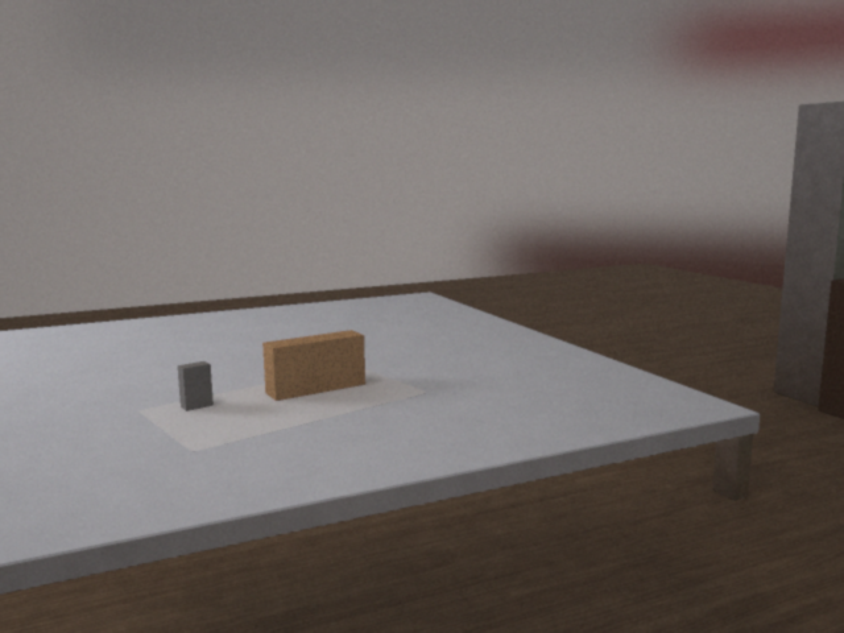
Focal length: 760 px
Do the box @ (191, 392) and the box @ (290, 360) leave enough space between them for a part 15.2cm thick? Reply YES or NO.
NO
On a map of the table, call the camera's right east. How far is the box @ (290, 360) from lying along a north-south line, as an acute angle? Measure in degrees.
58
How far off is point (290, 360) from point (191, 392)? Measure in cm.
14.7
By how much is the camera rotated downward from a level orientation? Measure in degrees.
12
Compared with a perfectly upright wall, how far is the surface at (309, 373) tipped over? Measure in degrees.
0
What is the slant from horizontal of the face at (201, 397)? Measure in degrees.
90
